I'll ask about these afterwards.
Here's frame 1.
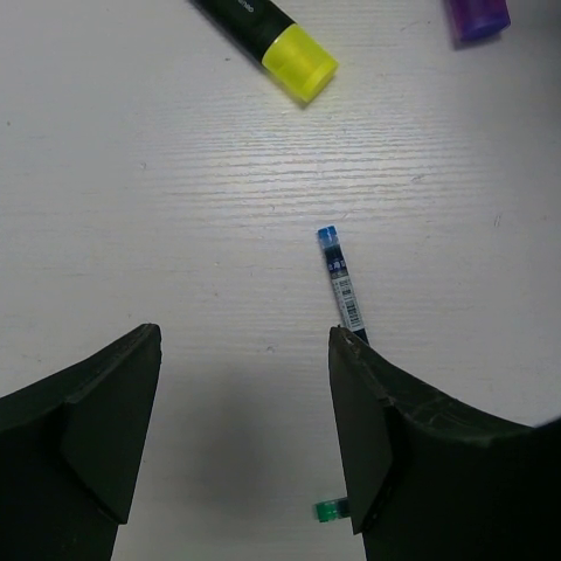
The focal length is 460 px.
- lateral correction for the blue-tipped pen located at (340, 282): right
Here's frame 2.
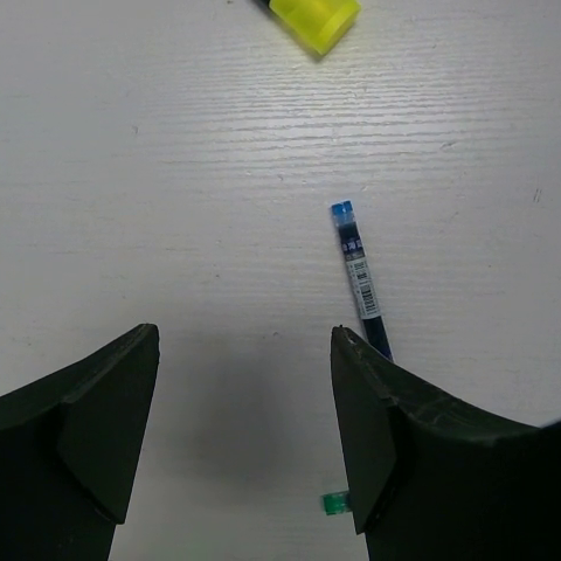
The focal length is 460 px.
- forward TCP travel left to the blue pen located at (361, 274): 62 millimeters
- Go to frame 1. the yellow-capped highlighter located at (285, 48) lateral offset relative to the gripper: right: 18 millimeters
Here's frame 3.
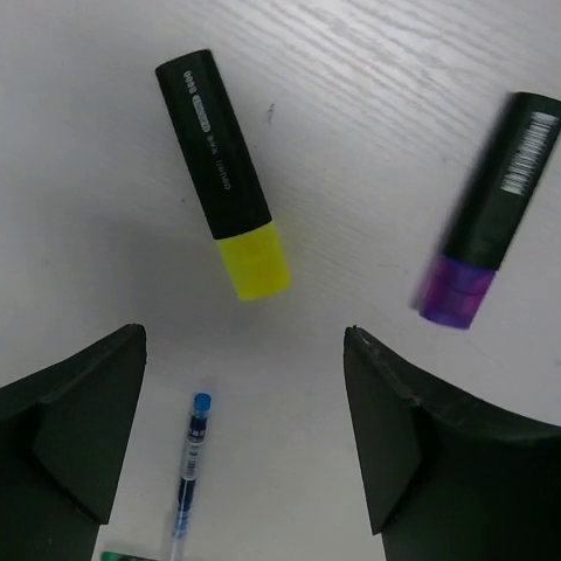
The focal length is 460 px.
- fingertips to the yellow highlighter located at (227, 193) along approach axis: 71 millimeters
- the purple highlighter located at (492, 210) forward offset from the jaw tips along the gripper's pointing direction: 69 millimeters
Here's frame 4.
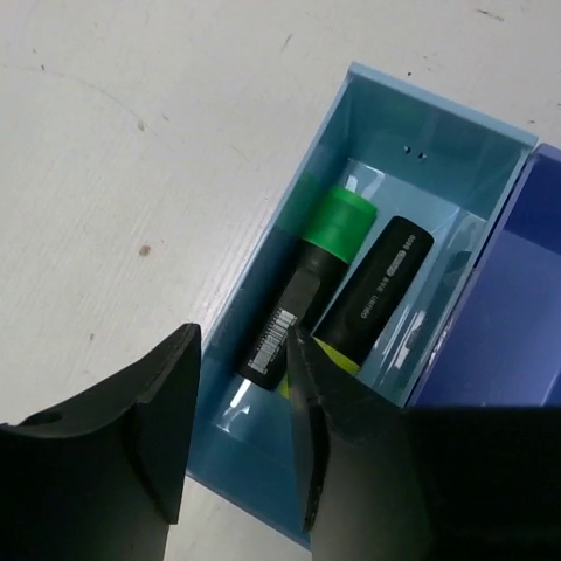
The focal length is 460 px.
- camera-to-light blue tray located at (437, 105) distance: 169 millimeters
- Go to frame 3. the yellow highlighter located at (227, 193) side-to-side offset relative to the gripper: left: 8 millimeters
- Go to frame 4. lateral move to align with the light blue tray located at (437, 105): right: 71 millimeters
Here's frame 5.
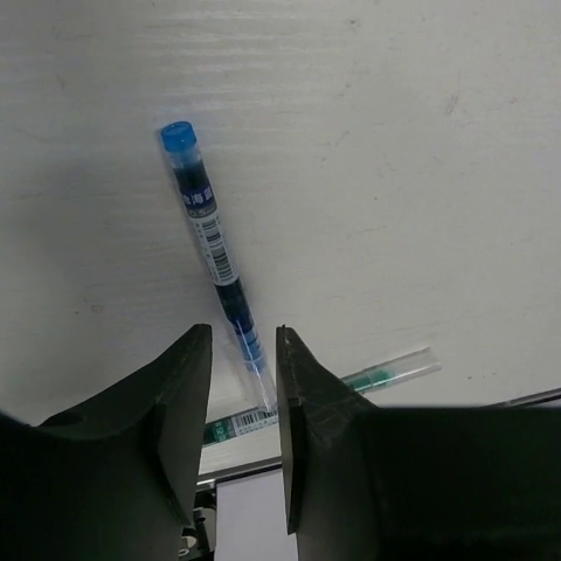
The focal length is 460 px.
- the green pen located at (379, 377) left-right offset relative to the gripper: right: 68 millimeters
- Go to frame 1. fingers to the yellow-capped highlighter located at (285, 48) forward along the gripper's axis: 161 millimeters
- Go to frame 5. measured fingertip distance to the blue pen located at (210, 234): 35 millimeters
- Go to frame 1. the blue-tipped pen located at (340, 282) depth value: 245 millimeters
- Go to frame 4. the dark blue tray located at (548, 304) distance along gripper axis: 52 millimeters
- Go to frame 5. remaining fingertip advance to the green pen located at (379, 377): 33 millimeters
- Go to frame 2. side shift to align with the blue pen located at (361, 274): right: 54 millimeters
